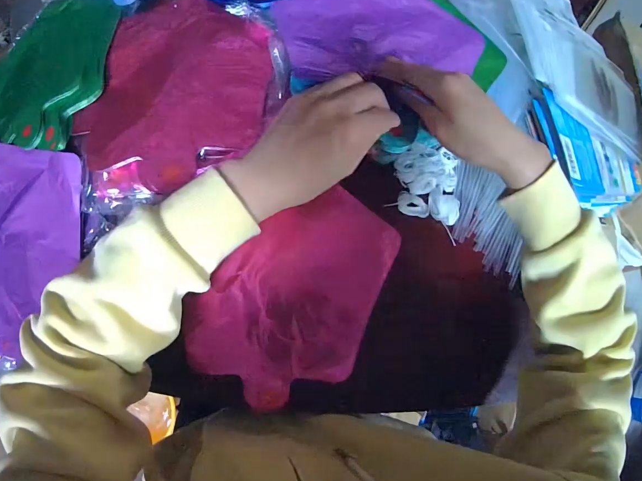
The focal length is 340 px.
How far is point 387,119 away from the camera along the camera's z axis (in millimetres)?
254

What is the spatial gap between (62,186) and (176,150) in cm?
13.9

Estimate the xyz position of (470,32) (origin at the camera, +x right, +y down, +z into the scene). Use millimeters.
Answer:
(184, -242, 318)

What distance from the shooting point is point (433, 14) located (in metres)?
0.316

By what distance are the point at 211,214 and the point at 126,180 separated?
122mm

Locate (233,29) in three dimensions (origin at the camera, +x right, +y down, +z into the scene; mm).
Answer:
(-94, -246, 329)

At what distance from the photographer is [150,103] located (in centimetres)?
28.5

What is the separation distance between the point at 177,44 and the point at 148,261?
0.891 feet

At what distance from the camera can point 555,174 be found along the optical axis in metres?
0.213

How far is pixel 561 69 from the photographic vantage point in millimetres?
295

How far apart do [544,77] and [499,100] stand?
68 millimetres

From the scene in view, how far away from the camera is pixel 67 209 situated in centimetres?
27.0

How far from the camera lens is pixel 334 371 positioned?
0.319m

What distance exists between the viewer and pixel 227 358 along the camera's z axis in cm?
31.0

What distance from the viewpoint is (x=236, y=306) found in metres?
0.317

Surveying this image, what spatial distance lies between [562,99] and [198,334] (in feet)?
1.566

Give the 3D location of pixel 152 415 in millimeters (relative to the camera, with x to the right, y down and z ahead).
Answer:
(-393, 428, 665)
